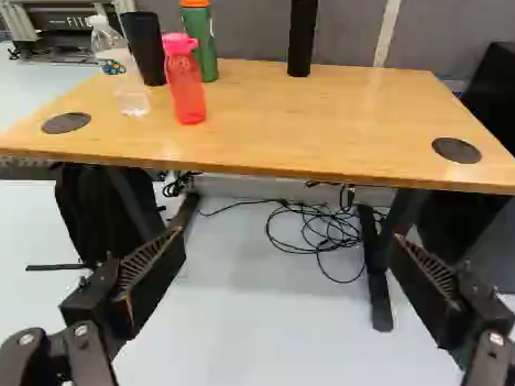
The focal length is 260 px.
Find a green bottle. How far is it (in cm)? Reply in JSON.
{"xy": [196, 17], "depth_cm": 66.4}
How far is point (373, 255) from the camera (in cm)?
99.2
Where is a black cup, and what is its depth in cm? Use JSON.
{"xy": [140, 24], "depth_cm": 63.5}
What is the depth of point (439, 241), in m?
1.01
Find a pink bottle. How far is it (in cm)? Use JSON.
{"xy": [182, 66], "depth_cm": 52.3}
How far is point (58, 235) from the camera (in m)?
1.11
